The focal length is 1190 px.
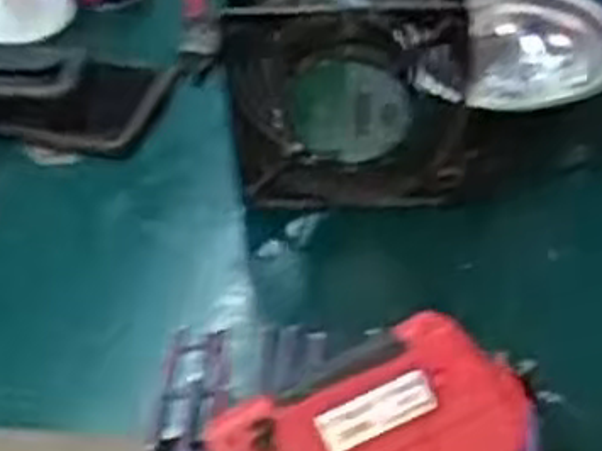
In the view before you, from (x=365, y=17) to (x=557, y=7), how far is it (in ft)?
0.682

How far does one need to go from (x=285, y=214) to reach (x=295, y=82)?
8.0 centimetres

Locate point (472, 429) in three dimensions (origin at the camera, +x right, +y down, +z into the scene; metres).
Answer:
(0.051, 0.060, 0.349)

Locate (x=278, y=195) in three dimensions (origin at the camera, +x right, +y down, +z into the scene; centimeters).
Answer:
(-1.1, -1.5, 62.4)

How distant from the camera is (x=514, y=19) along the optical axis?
2.359 ft

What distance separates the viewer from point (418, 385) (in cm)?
34.8

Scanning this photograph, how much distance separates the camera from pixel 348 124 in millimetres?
598

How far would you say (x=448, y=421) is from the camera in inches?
13.75

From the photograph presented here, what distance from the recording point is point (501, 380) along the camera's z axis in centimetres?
35.1

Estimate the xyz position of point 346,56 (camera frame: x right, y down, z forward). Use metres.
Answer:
(0.022, -0.081, 0.575)

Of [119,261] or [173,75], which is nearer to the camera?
[119,261]

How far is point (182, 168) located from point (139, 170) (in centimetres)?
2.3

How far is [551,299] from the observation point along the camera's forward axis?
2.309 feet

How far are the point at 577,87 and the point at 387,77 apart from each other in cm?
16.4

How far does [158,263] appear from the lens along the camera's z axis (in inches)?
24.58

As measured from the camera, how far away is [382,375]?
34.8 cm

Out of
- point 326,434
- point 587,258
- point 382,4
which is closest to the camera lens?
point 326,434

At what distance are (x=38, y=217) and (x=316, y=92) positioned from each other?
0.170 meters

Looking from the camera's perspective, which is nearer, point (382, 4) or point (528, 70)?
point (382, 4)

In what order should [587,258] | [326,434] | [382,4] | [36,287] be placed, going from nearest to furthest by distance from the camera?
[326,434], [382,4], [36,287], [587,258]

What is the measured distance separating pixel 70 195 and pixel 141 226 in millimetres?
47

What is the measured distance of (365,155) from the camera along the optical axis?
0.610 meters

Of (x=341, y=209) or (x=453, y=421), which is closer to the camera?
(x=453, y=421)
